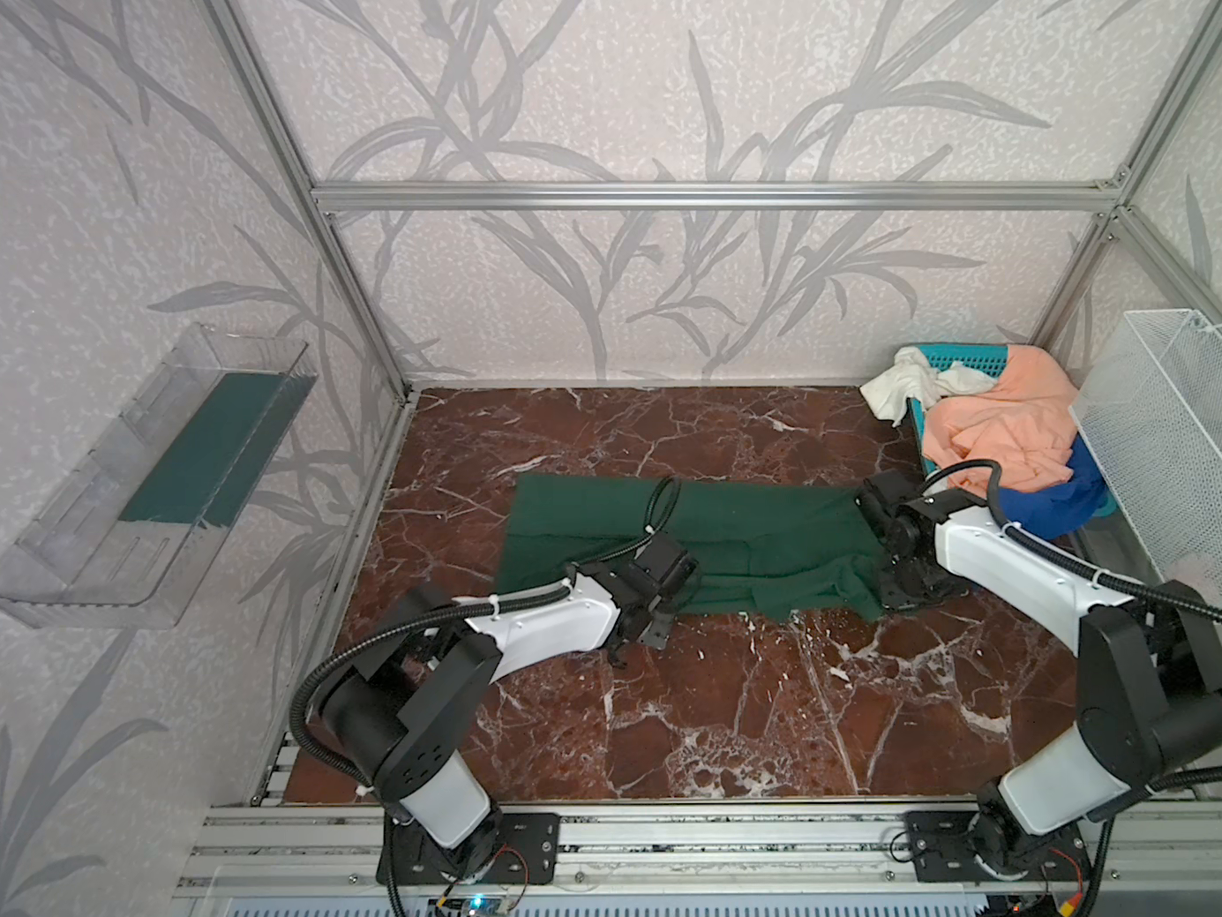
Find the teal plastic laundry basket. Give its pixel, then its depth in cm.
(993, 357), 116.7 cm
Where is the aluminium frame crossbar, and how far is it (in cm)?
(1053, 197), 97.1 cm
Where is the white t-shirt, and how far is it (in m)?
(910, 383), 1.094 m
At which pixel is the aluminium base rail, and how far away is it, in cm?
(651, 849), 76.2 cm
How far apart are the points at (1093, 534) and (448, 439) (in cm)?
111.6
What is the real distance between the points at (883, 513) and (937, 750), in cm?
33.7
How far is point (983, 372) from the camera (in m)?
1.168
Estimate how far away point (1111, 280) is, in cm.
103.1
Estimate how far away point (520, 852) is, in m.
0.743
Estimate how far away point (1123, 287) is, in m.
1.003
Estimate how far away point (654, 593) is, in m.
0.724
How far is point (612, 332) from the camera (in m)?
1.198
